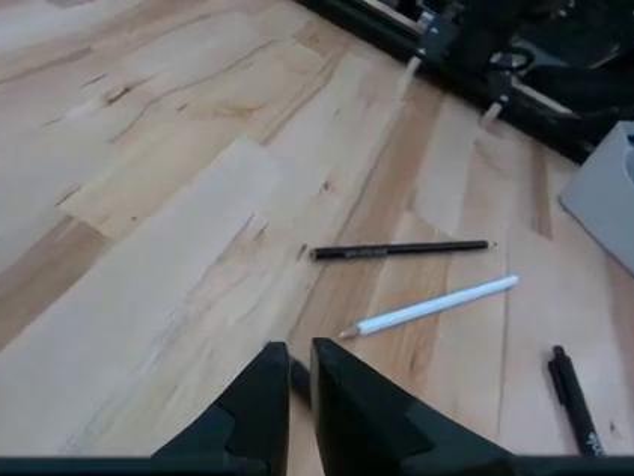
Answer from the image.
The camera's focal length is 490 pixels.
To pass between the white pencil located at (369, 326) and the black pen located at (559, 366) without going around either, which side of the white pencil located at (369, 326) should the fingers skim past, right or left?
right
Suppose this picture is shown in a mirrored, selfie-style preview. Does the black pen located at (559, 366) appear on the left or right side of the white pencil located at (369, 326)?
left
